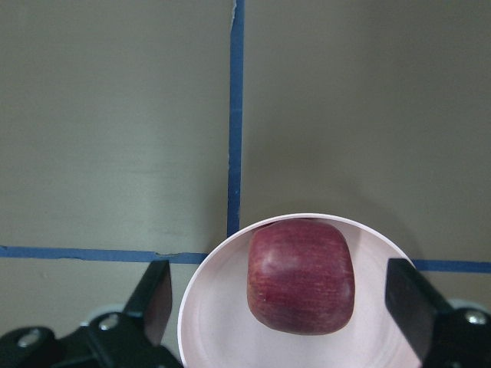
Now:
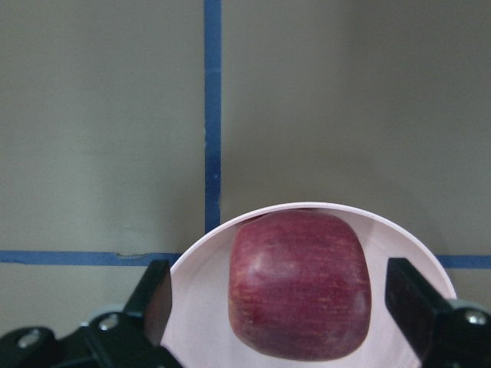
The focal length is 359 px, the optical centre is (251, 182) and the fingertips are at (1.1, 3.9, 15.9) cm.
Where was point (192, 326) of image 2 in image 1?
[214, 314]
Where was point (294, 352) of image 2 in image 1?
[297, 324]
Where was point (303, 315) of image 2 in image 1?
[303, 295]
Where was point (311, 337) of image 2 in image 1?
[309, 312]
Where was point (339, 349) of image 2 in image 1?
[330, 323]
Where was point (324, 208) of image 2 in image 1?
[321, 218]
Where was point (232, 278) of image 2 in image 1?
[250, 268]
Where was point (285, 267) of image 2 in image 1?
[290, 260]
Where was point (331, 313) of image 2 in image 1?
[324, 294]
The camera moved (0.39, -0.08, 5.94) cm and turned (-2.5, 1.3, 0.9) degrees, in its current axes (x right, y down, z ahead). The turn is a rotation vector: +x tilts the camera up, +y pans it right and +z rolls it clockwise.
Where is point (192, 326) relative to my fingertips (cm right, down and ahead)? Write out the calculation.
Match in image 1: (214, 314)
Lens distortion: small
Without the rotation = (214, 314) rotated by (2.5, -1.3, -0.9) degrees = (208, 297)
Shift in y = 297 - 326 = -29 px
Pixels from centre = 297 - 182 = 115 px
Depth = (focal length * move down - pixels from centre * move ahead) / shift = (359 * (-0.08) - 115 * 5.94) / (-29) = (-28.72 - 683.1) / (-29) = -711.82 / (-29) = 24.5 cm
Right of the camera = (x - centre x) * depth / focal length = (192 - 251) * 24.5 / 359 = -4.0 cm
Down from the camera = (y - centre y) * depth / focal length = (326 - 182) * 24.5 / 359 = 9.8 cm
From the fingertips = (right, down, depth) - fingertips = (-4.0, 9.8, 24.5) - (1.1, 3.9, 15.9) = (-5.1, 5.9, 8.6) cm
Is that point where the fingertips would close? no
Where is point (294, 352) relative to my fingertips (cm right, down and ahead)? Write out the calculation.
Match in image 1: (297, 324)
Lens distortion: small
Without the rotation = (297, 324) rotated by (2.5, -1.3, -0.9) degrees = (290, 305)
Shift in y = 305 - 352 = -47 px
Pixels from centre = 305 - 182 = 123 px
Depth = (focal length * move down - pixels from centre * move ahead) / shift = (359 * (-0.08) - 123 * 5.94) / (-47) = (-28.72 - 730.62) / (-47) = -759.34 / (-47) = 16.2 cm
Right of the camera = (x - centre x) * depth / focal length = (294 - 251) * 16.2 / 359 = 1.9 cm
Down from the camera = (y - centre y) * depth / focal length = (352 - 182) * 16.2 / 359 = 7.7 cm
From the fingertips = (right, down, depth) - fingertips = (1.9, 7.7, 16.2) - (1.1, 3.9, 15.9) = (0.8, 3.8, 0.3) cm
Is that point where the fingertips would close? no
